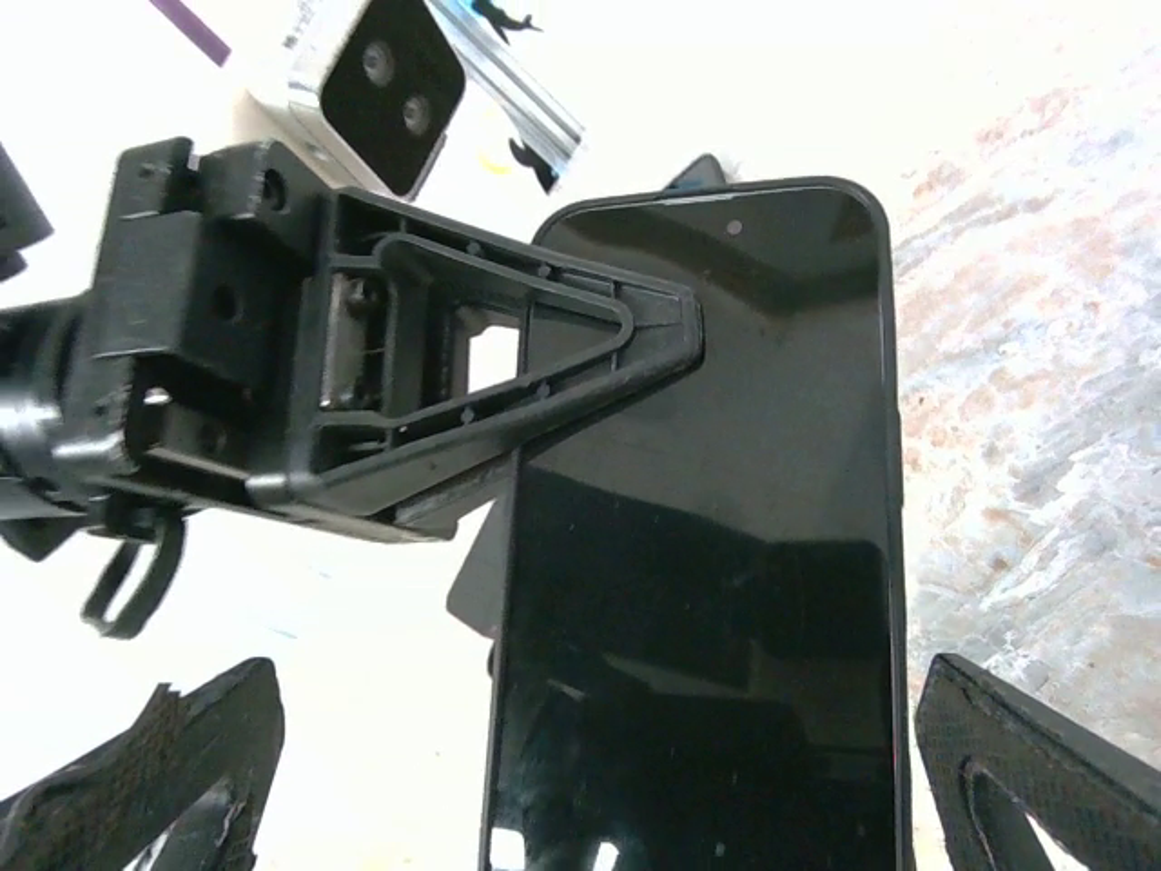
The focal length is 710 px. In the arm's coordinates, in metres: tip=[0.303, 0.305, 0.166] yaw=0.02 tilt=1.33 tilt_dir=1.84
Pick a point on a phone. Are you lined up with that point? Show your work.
Phone: at (699, 670)
Spot straight below the gripper: (779, 771)
Gap right in the image ≈ -0.006 m
Gap up in the image ≈ 0.016 m
Image right, in the arm's axes = (cos(yaw), sin(yaw)) = (cos(0.02), sin(0.02)) = (1.000, 0.020)
Image up, in the arm's axes = (-sin(yaw), cos(yaw)) = (-0.020, 1.000)
Move = gap right * image right + gap up * image up = -0.006 * (1.000, 0.020) + 0.016 * (-0.020, 1.000) = (-0.006, 0.016) m
Goal = tip + move = (0.303, 0.305) + (-0.006, 0.016) = (0.297, 0.321) m
Distance to move = sqrt((-0.006)^2 + 0.016^2) = 0.017 m
Lined up (within 0.02 m)? 0.017 < 0.02, so yes
